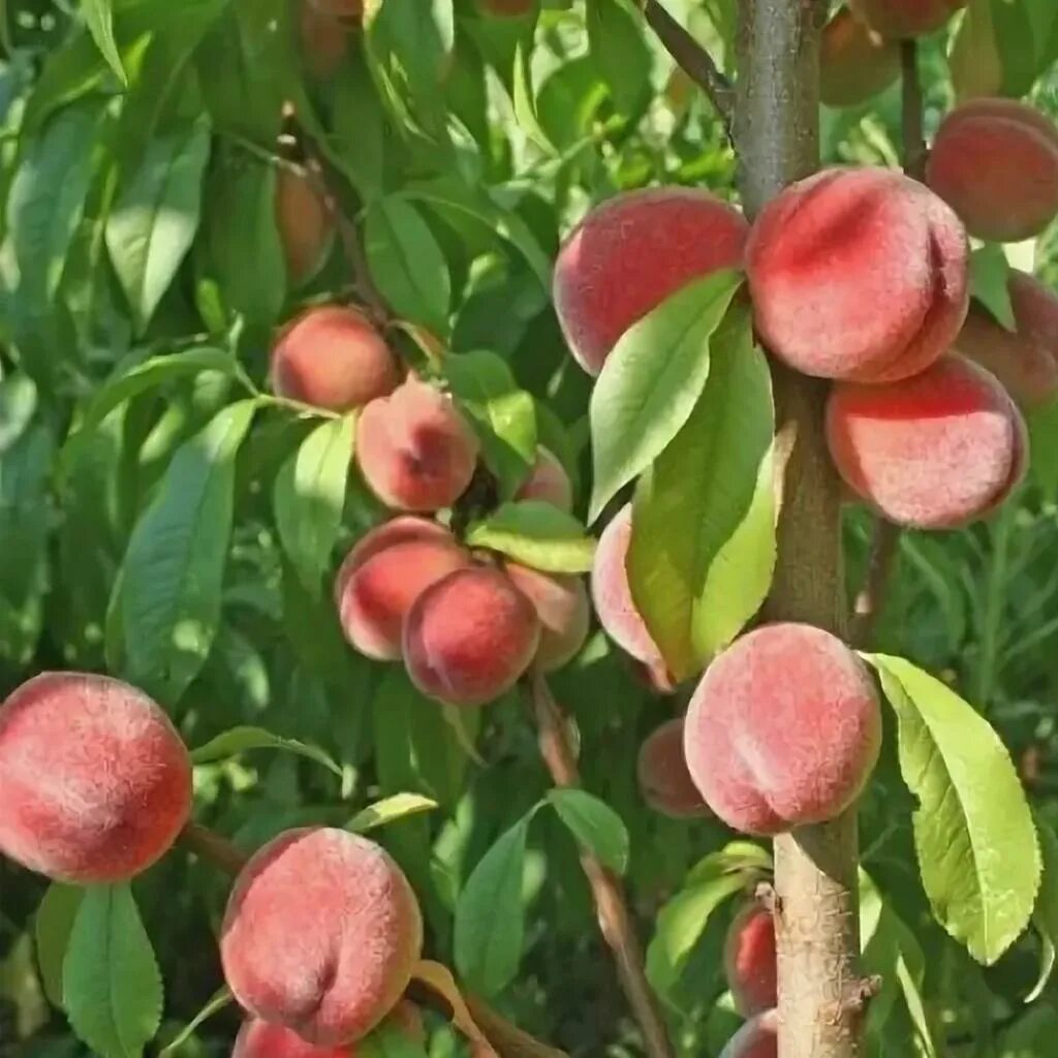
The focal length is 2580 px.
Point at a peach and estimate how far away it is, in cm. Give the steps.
Pixel: (858, 275)
Edges: (746, 252), (968, 299)
Size in the image = √((968 - 746)² + (299 - 252)²) = 227 px
True size ≈ 6.7 cm
Depth = focal length × true size / size in the image = 2580 × 6.7 / 227 = 76.1 cm
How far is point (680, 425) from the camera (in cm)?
75.3
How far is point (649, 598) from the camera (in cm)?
76.4
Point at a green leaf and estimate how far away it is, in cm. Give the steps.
Pixel: (709, 512)
Edges: (677, 677), (747, 312)
Size in the image = √((747 - 677)² + (677 - 312)²) = 372 px
True size ≈ 11.1 cm
Depth = focal length × true size / size in the image = 2580 × 11.1 / 372 = 77.0 cm
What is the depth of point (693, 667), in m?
0.778
